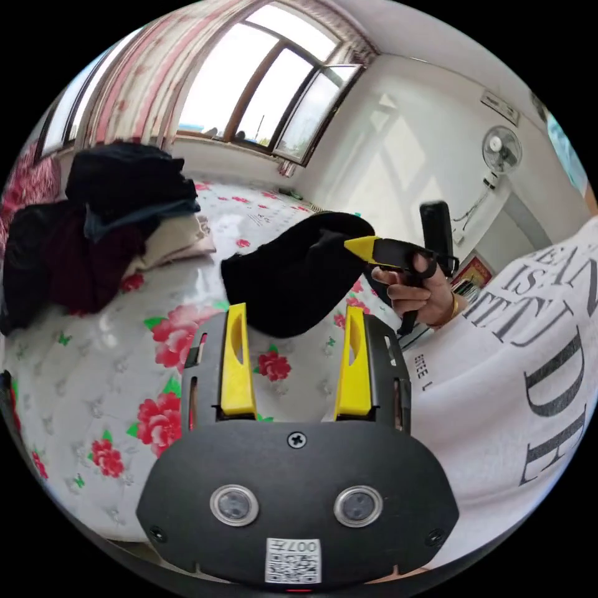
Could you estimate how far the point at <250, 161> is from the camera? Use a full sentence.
From the lens, the point at <250, 161> is about 57 inches away.

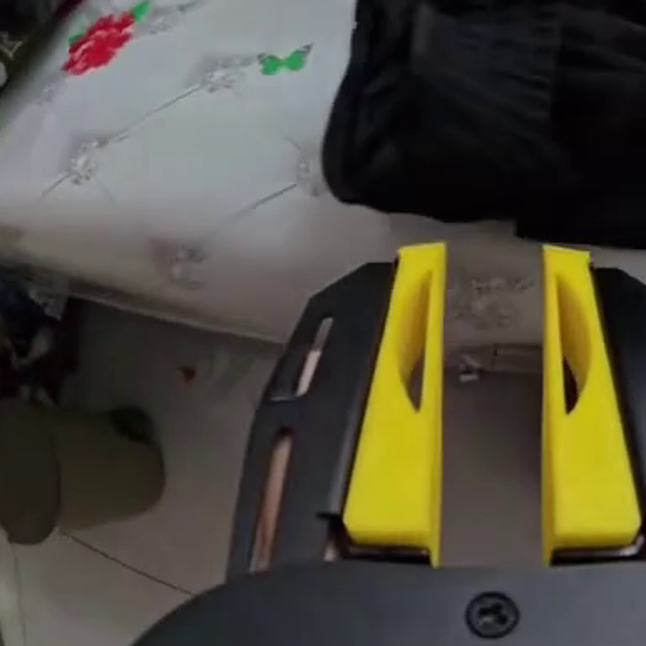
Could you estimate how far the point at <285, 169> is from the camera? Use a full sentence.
From the lens, the point at <285, 169> is about 11 inches away.

